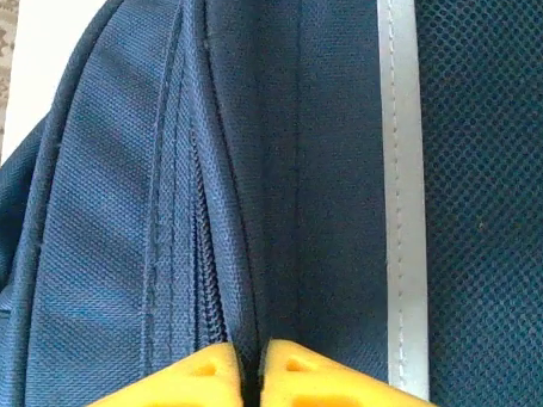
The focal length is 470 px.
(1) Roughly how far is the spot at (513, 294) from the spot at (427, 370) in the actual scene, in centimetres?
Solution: 2.6 cm
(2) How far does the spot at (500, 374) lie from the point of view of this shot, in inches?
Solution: The depth is 4.3 in.
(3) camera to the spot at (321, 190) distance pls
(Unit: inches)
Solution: The camera is 4.8 in from the spot at (321, 190).
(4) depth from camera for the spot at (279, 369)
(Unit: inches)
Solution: Somewhere near 3.1 in.
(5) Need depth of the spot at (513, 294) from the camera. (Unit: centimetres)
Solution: About 11.0 cm from the camera.
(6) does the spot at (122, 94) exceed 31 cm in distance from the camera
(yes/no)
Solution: No.
